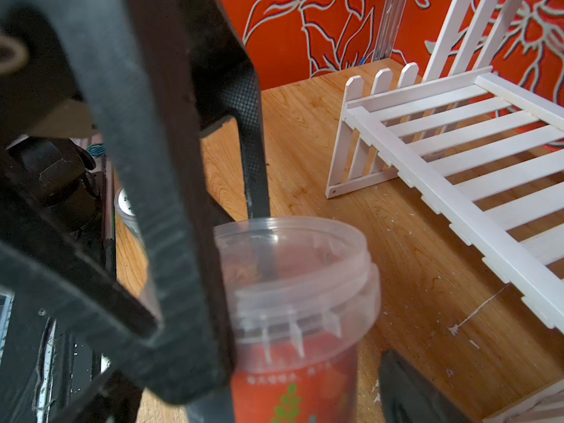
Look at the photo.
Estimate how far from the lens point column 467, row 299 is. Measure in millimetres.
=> 334 millimeters.
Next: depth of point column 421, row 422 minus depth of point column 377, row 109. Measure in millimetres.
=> -263 millimeters.
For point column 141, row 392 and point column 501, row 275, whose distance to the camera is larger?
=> Point column 501, row 275.
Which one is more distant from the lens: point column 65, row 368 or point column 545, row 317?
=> Point column 65, row 368.
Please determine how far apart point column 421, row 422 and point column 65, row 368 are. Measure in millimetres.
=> 346 millimeters.
